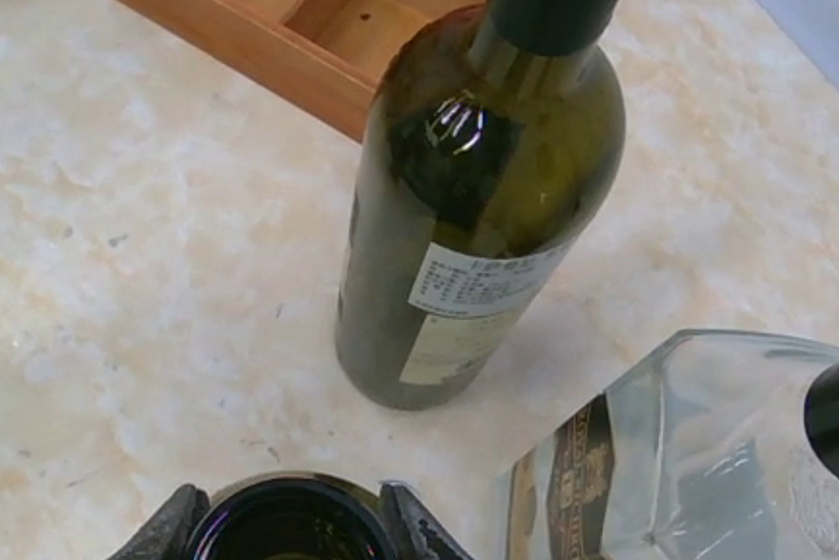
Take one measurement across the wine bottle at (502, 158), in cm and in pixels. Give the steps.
True size ≈ 7.1 cm
Endpoints: (365, 137), (614, 176)
Size in the image = √((614 − 365)² + (176 − 137)²) = 252 px
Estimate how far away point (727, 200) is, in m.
0.451
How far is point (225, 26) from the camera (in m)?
0.427
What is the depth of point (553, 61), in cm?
19.5
